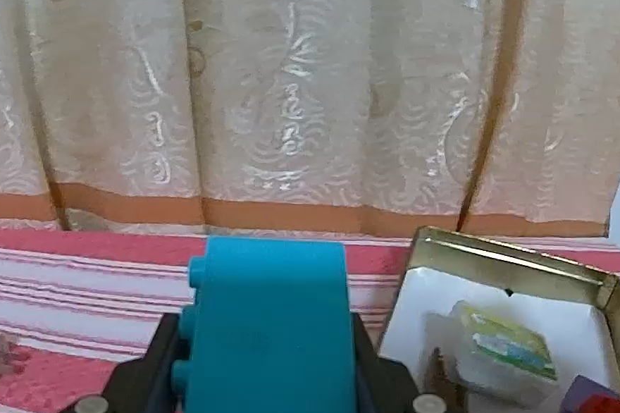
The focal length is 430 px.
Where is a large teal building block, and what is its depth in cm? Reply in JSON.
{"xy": [265, 385], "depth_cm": 9.0}
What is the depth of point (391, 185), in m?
0.415
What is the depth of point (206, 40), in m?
0.349
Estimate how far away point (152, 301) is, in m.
0.316
